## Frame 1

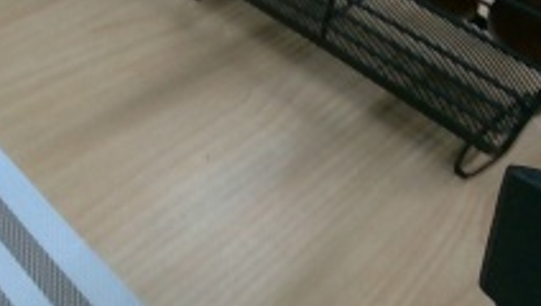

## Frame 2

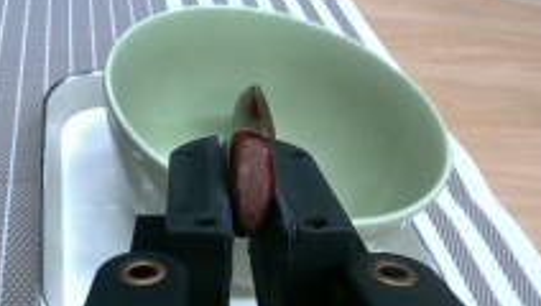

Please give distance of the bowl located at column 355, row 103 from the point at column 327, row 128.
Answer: That's roughly 0.016m.
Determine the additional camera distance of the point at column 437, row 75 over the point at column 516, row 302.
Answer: Close to 0.142m.
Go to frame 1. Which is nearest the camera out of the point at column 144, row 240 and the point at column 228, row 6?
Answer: Should be the point at column 144, row 240.
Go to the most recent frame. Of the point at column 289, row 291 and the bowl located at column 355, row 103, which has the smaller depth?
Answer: The point at column 289, row 291 sits closer.
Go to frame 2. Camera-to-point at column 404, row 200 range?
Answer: Its depth is about 0.197m.
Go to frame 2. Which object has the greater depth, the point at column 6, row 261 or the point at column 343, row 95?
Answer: The point at column 343, row 95, by depth.
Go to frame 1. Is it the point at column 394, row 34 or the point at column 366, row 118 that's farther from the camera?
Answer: That would be the point at column 394, row 34.
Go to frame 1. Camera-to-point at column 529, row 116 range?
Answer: It's roughly 0.241m from the lens.
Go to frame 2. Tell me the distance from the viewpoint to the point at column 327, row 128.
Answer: The depth is 0.249m.
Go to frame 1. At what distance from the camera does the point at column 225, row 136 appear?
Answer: That's 0.270m.
